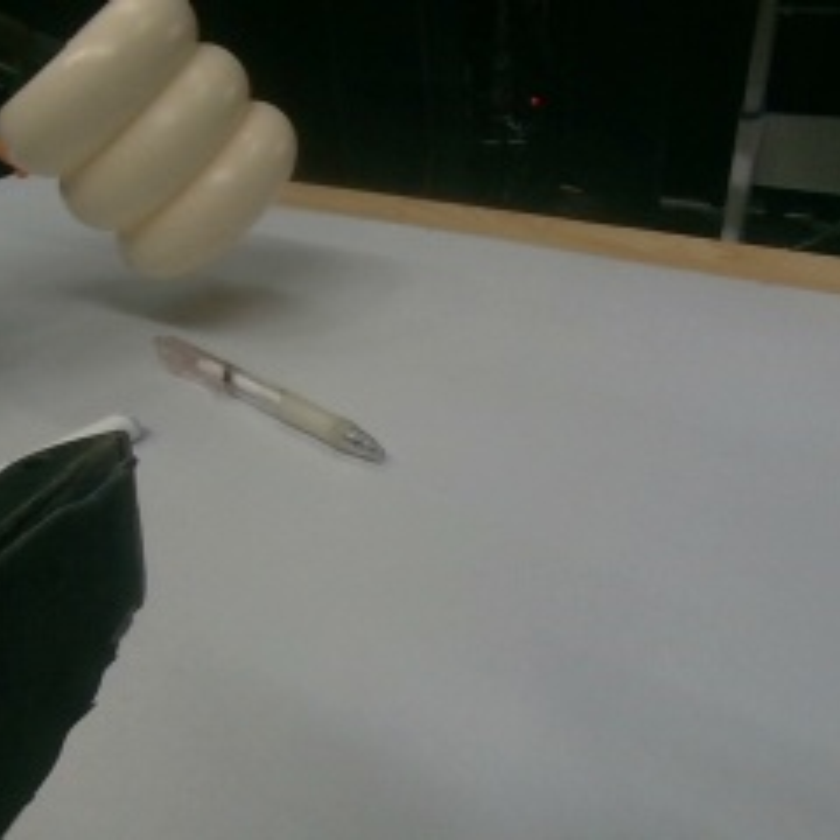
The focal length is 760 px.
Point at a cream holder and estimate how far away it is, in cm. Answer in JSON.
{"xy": [138, 120], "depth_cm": 32.4}
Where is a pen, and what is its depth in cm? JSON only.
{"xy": [190, 358], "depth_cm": 34.2}
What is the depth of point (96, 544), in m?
0.077
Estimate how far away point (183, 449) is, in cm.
29.9
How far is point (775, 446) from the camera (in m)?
0.278
